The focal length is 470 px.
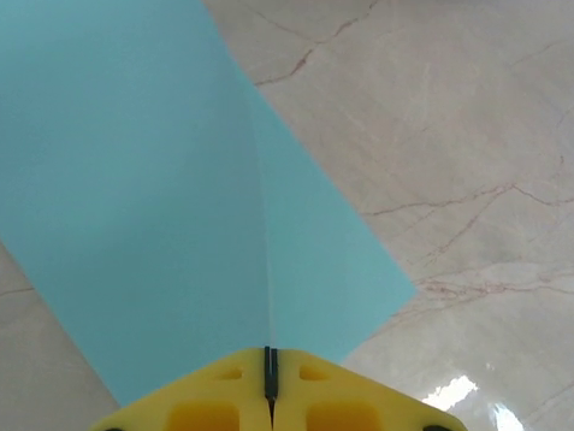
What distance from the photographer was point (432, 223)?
16.7 centimetres

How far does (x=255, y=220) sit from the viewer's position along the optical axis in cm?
15.6

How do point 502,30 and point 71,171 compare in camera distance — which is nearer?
point 71,171

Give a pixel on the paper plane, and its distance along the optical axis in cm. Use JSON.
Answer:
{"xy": [131, 148], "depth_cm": 15.3}

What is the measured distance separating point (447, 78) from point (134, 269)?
131 millimetres

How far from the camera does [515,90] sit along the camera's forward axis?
0.593 feet

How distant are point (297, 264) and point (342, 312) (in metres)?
0.021

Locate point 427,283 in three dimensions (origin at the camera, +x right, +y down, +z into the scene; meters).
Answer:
(0.048, 0.023, 0.164)

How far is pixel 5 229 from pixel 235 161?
75 mm

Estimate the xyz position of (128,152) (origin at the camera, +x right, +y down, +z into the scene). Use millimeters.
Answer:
(-52, -21, 152)

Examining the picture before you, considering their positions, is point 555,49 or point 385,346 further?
point 555,49

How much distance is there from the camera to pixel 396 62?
0.174 m

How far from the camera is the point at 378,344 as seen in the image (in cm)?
15.8

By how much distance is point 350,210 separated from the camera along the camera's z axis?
0.533 feet

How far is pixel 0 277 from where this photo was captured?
0.461 feet

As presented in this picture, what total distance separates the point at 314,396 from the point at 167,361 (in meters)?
0.086

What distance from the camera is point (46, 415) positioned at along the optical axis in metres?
0.138
